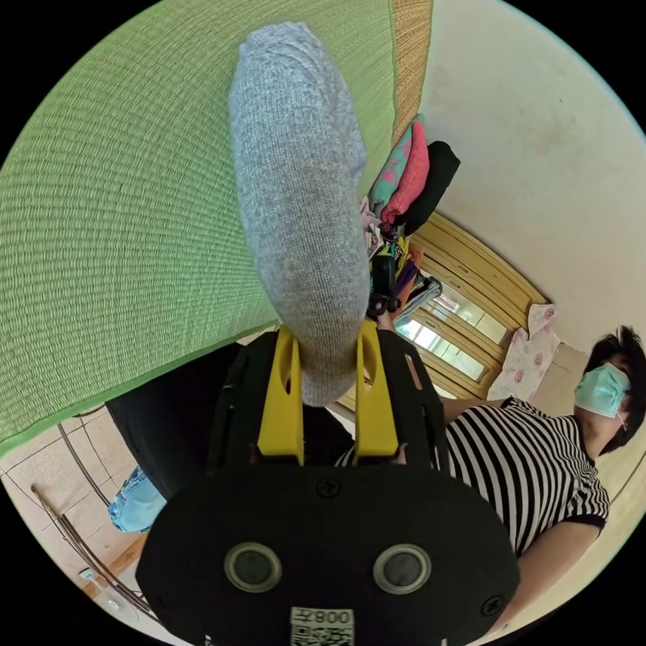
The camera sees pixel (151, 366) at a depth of 15.3 centimetres.
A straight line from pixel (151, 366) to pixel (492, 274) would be 151.7 centimetres long.
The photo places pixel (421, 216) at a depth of 55.3 centimetres.
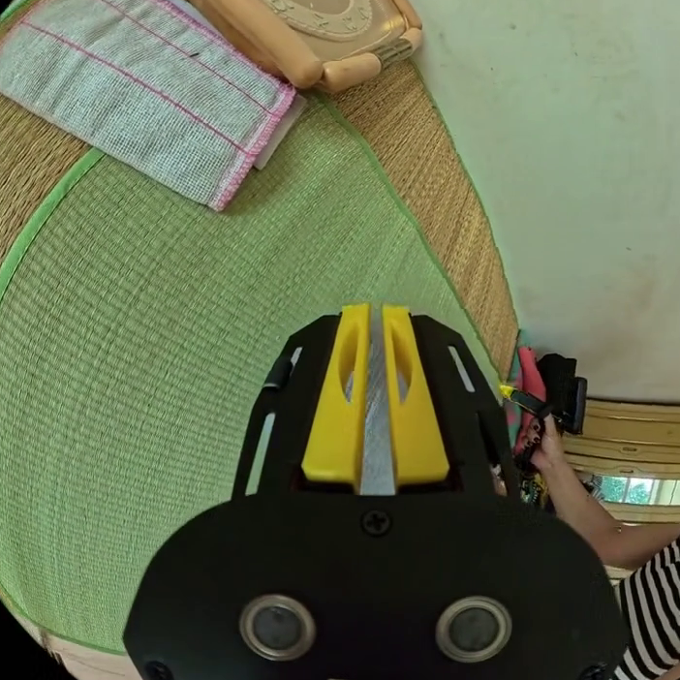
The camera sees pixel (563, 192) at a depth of 31.7 centimetres.
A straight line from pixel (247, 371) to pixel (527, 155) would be 48.8 centimetres long.
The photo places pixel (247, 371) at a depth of 18.7 centimetres.
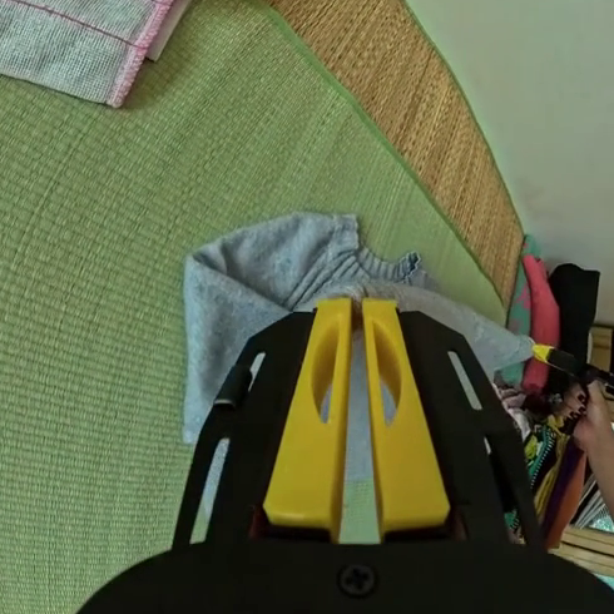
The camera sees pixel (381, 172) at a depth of 36.9 centimetres.
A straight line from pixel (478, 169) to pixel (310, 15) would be 39.9 centimetres long.
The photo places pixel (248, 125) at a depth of 25.9 centimetres.
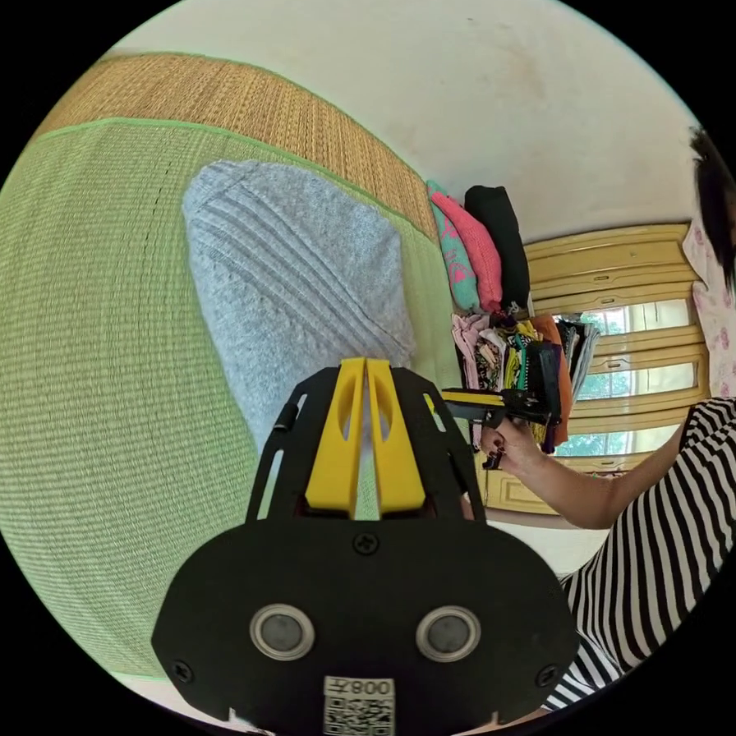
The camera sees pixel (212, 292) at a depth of 12.1 centimetres.
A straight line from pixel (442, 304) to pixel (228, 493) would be 48.1 centimetres long.
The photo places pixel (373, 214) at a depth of 19.4 centimetres.
